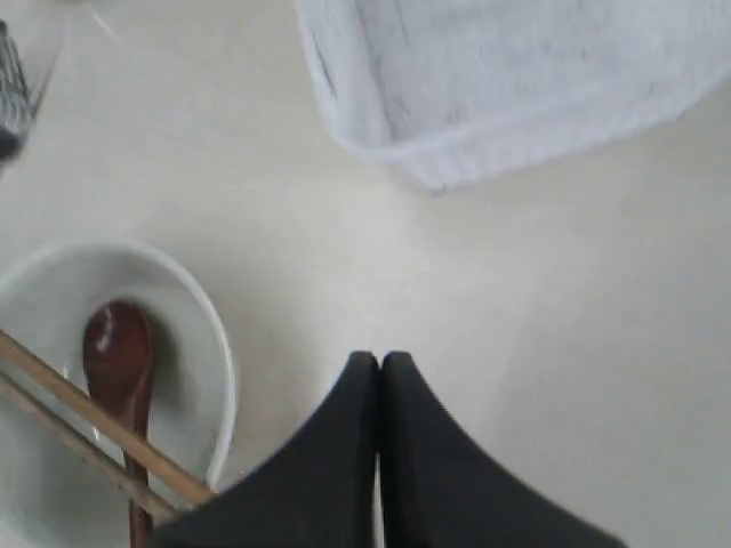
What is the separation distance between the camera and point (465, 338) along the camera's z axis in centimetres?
24.8

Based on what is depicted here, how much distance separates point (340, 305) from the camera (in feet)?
0.861

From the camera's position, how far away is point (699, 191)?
0.757 ft

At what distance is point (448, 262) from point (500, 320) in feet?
0.112

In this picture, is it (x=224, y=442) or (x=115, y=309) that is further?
(x=115, y=309)

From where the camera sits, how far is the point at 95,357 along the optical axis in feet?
0.854

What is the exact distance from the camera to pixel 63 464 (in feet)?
0.850

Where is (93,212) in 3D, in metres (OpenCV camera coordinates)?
(-0.143, -0.021, 0.299)

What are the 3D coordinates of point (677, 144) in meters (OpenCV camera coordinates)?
(0.129, -0.044, 0.234)

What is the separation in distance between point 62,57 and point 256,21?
0.115 meters

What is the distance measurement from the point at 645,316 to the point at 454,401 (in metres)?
0.086

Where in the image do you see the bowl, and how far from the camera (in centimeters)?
(189, 321), 26.8 centimeters

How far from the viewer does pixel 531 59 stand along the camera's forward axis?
248 mm

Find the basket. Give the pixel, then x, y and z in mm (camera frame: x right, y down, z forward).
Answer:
(480,150), at (39, -34, 190)

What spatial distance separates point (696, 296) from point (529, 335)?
66 mm

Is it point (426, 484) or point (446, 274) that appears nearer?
point (426, 484)

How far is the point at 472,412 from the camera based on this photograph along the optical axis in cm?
24.5

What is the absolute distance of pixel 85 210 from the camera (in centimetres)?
30.0
